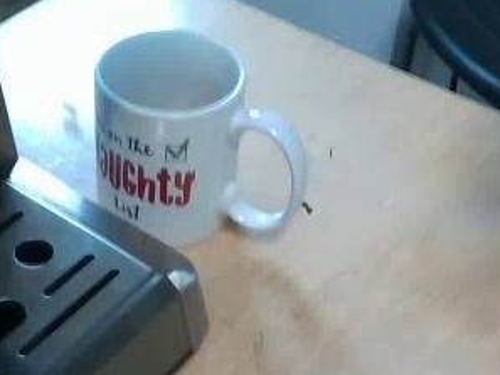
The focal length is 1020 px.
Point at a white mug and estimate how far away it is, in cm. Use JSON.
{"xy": [165, 137], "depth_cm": 51.7}
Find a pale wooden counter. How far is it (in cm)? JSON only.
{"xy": [382, 352], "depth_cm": 52.5}
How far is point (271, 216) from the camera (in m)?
0.582
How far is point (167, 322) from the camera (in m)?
0.476
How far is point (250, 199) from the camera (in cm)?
60.8
